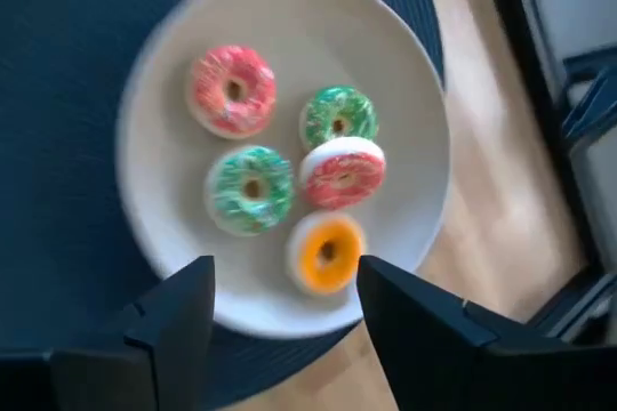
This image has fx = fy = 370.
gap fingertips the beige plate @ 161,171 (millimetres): 114
